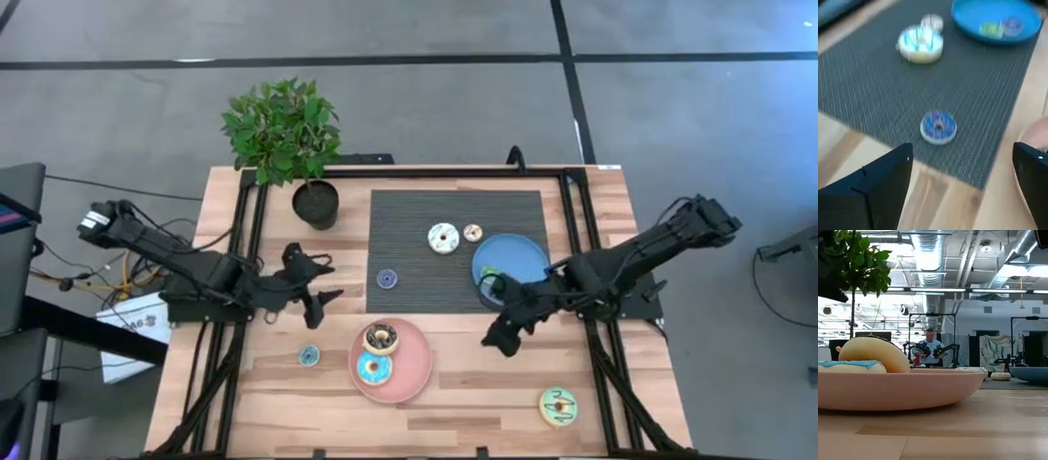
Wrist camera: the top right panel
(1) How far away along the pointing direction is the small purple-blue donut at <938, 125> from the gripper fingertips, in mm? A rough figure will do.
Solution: 169 mm
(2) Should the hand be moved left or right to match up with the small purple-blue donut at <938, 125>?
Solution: Left
